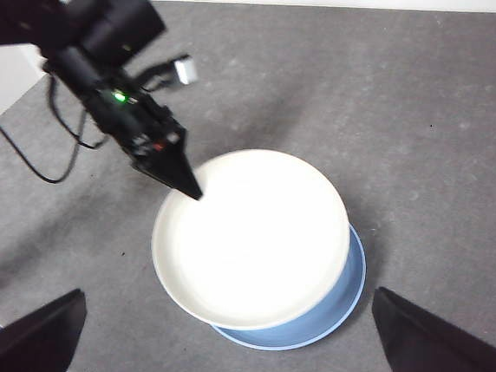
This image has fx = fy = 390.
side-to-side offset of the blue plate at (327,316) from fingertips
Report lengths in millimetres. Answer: right by 101 mm
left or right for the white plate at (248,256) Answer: right
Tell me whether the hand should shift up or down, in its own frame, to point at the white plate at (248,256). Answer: down
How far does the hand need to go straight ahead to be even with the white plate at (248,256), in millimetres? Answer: 240 mm
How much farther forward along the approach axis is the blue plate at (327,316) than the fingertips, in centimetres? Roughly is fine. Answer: 23 cm
